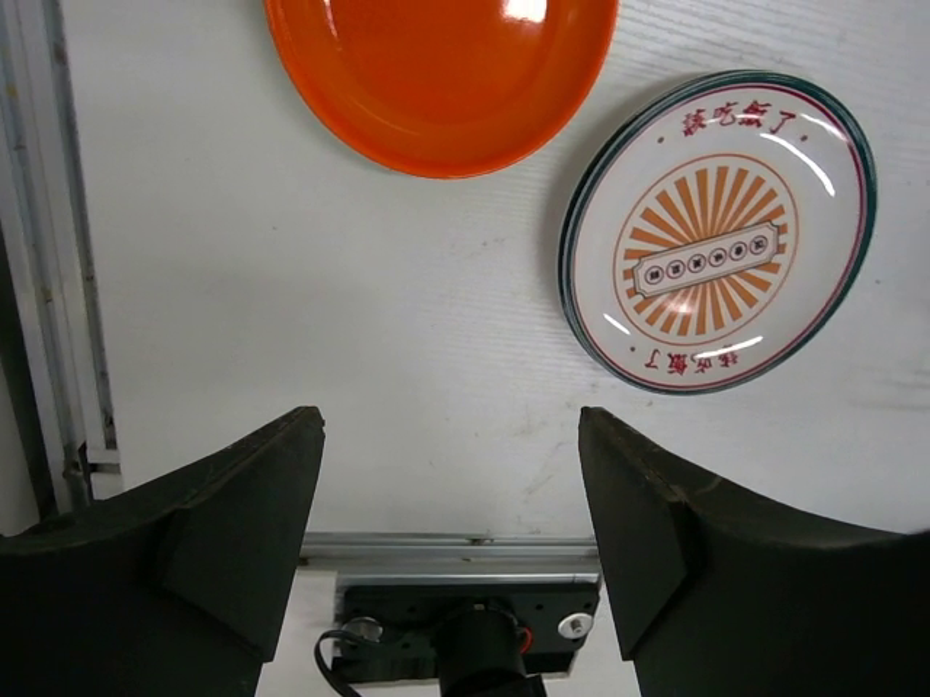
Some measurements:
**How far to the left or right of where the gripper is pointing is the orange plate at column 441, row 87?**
Left by 0.7 cm

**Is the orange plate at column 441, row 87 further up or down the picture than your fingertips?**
Up

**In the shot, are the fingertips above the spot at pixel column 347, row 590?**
Yes

